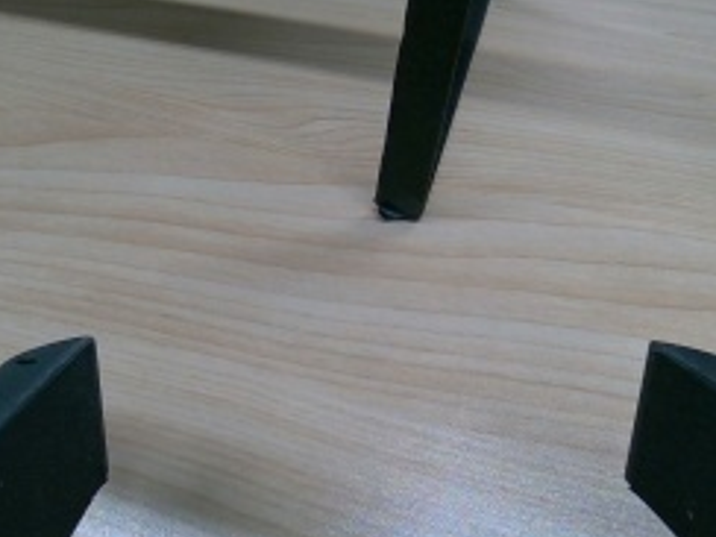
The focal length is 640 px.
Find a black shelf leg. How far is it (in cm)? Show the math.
Pixel: (429, 95)
Endpoints: (395, 88), (458, 98)
Size in the image = √((458 - 395)² + (98 - 88)²) = 64 px
Actual size ≈ 1.9 cm
Depth = focal length · actual size / size in the image = 640 · 1.9 / 64 = 19.0 cm
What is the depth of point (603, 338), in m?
0.19
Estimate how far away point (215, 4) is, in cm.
33.4
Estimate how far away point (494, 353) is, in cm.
18.3
